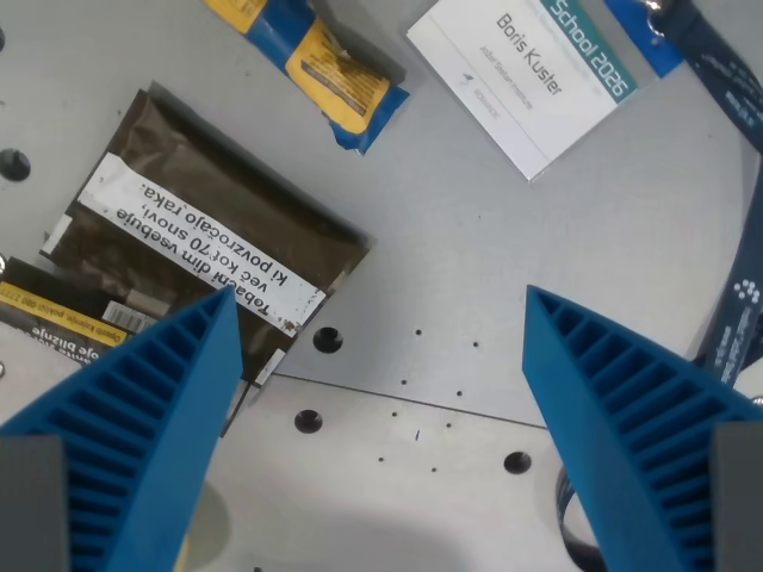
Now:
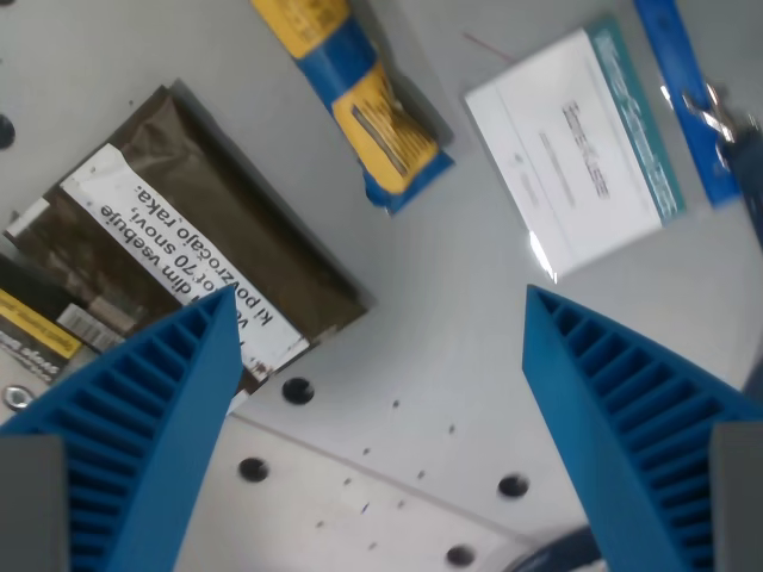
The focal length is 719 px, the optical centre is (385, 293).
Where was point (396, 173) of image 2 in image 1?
[356, 114]
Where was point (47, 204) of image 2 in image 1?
[70, 219]
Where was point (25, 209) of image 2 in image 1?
[53, 227]
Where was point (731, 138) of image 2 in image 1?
[658, 6]
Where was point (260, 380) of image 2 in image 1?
[291, 337]
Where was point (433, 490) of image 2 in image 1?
[473, 406]
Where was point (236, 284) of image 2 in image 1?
[248, 253]
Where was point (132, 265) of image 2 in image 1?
[155, 256]
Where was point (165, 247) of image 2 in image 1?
[178, 234]
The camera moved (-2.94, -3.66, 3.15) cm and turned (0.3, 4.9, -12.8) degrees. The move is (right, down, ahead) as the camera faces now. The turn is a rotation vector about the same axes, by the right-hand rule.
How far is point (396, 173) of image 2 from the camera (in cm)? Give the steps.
Same point in image 1: (356, 114)
Lens distortion: small
Without the rotation = (356, 114) rotated by (-0.3, -4.9, 12.8) degrees = (335, 108)
Shift in y = 108 - 173 = -65 px
Pixels from centre = 108 - 293 = -185 px
Depth = (focal length · move down - pixels from centre · move ahead) / shift = (719 · (-3.66) - (-185) · 3.15) / (-65) = (-2631.54 - (-582.75)) / (-65) = -2048.79 / (-65) = 31.5 cm
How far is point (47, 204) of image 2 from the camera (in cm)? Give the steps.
Same point in image 1: (70, 219)
Lens distortion: small
Without the rotation = (70, 219) rotated by (-0.3, -4.9, 12.8) degrees = (20, 142)
Shift in y = 142 - 204 = -62 px
Pixels from centre = 142 - 293 = -151 px
Depth = (focal length · move down - pixels from centre · move ahead) / shift = (719 · (-3.66) - (-151) · 3.15) / (-62) = (-2631.54 - (-475.65)) / (-62) = -2155.89 / (-62) = 34.8 cm
